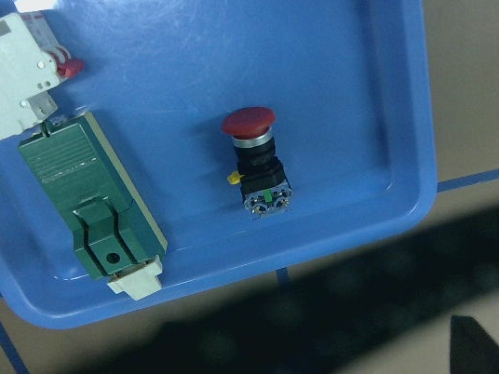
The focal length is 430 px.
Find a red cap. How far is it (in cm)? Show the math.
Location: (246, 124)
Endpoints: (222, 123), (272, 123)
Size in the image = 272 - 222 = 50 px
Real size ≈ 3.5 cm
Depth = focal length · real size / size in the image = 430 · 3.5 / 50 = 30.1 cm
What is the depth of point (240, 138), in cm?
29.3
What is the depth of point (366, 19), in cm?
30.7
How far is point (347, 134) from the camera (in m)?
0.340
